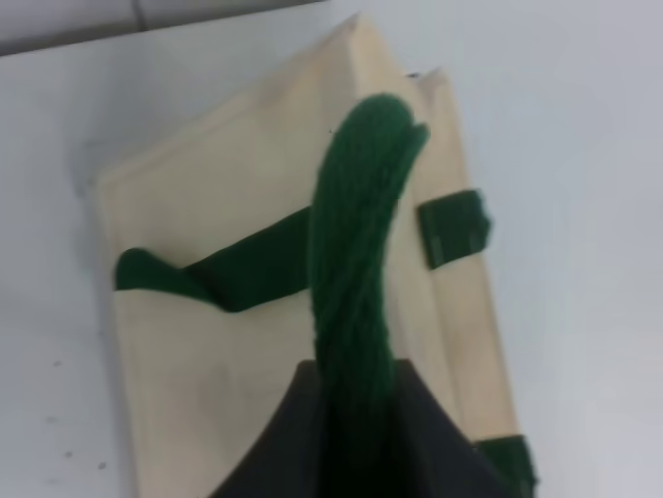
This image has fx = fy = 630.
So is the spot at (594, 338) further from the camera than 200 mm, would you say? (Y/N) Y
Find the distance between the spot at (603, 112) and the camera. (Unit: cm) approximately 49.9 cm
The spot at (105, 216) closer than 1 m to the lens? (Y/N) Y
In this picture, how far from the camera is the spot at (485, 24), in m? approximately 0.505 m
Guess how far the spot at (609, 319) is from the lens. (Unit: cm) approximately 47.1 cm
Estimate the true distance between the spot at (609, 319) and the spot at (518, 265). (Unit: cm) approximately 7.8 cm
